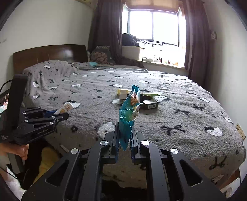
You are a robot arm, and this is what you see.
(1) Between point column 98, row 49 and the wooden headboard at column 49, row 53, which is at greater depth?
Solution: Point column 98, row 49.
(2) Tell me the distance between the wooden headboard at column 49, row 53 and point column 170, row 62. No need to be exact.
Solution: 2.6 m.
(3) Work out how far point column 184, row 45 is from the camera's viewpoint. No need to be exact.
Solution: 1.4 m.
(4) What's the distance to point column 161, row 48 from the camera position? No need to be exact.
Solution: 1.7 m.
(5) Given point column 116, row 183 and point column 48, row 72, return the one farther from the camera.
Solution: Point column 48, row 72.
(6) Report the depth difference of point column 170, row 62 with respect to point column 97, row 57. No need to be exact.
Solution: 0.4 m.
